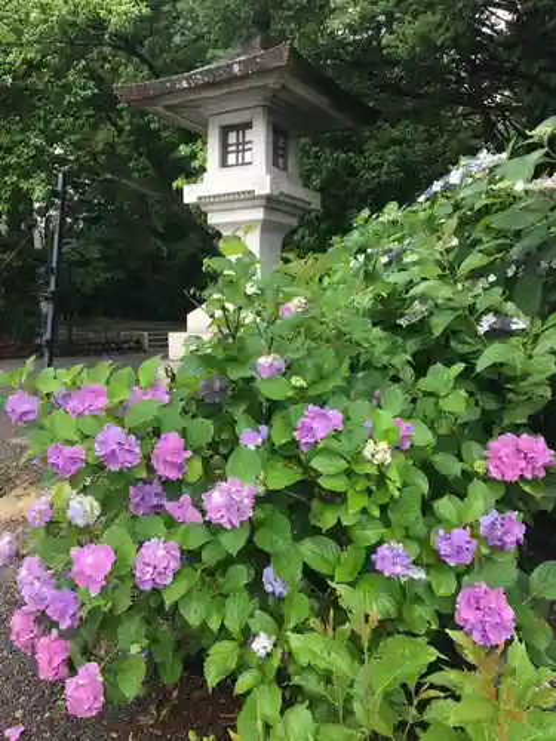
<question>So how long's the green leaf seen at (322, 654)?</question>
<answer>It's about 0.5 ft long.</answer>
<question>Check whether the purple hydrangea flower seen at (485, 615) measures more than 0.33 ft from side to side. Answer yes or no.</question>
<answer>yes</answer>
